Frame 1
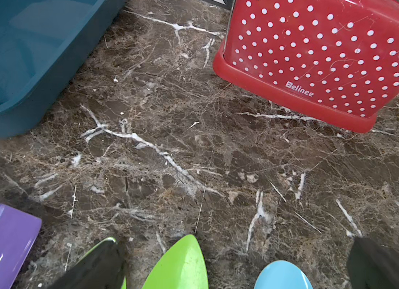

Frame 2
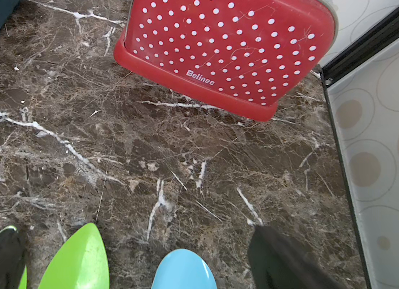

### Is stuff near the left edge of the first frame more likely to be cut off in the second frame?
Yes

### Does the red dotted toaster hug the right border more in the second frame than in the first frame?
No

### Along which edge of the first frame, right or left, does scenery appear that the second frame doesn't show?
Left

